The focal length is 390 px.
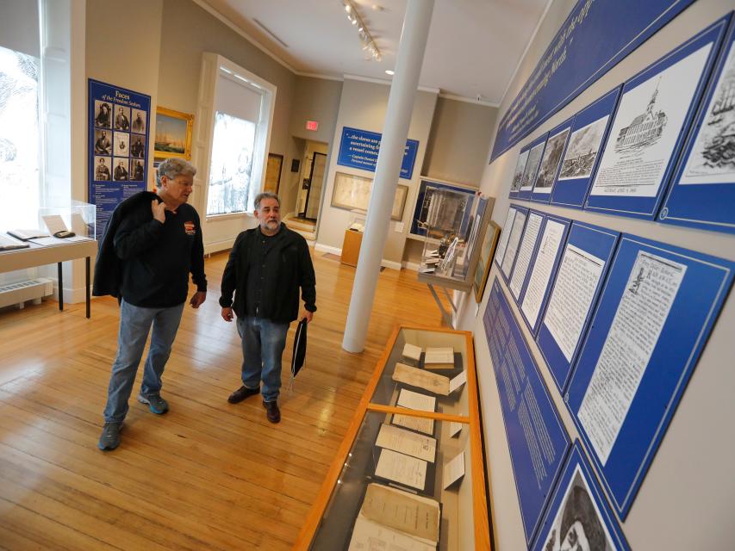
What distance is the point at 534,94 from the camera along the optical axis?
3.01m

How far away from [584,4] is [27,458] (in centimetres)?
397

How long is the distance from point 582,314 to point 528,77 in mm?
3628

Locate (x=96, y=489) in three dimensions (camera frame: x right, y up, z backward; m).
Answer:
(-1.53, -1.21, -2.28)

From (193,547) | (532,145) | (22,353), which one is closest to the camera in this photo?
(193,547)

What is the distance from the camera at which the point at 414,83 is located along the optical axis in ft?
12.7

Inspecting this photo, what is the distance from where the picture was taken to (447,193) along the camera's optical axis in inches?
209

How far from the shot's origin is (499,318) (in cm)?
213

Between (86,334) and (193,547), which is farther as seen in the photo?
(86,334)

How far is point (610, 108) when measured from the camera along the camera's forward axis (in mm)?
1122

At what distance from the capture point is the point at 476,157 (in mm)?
8611

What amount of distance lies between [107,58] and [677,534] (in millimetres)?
5782

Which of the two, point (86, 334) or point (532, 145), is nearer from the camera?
point (532, 145)

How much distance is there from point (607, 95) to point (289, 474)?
2.66m

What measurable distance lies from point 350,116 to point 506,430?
8.64 m

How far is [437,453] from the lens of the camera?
182cm

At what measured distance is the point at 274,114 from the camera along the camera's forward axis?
28.8 ft

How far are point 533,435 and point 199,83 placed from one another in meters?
6.98

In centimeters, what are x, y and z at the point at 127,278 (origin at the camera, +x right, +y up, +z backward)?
(-146, -2, -246)

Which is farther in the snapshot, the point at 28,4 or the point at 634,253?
the point at 28,4

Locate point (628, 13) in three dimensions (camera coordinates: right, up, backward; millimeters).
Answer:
(813, 816, -1172)

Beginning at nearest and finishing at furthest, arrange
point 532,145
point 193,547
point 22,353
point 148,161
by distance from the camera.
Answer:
point 193,547, point 532,145, point 22,353, point 148,161

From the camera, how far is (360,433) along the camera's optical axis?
5.81ft
